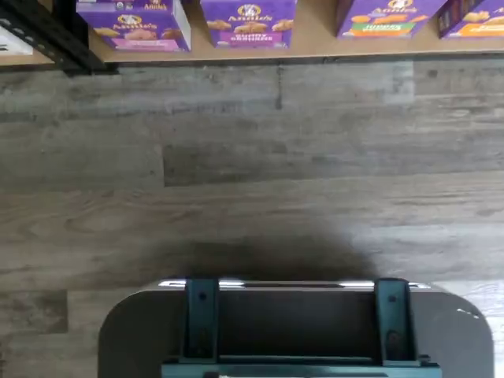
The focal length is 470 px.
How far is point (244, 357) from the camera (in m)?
0.554
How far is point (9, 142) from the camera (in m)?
0.951
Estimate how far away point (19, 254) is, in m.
0.944
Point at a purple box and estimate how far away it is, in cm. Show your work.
Pixel: (240, 24)
Opposite edges: (207, 24), (293, 24)
Size in the image = 293 − 207 = 86 px
Actual size ≈ 13.7 cm
Depth = focal length × actual size ÷ size in the image = 470 × 13.7 ÷ 86 = 74.9 cm
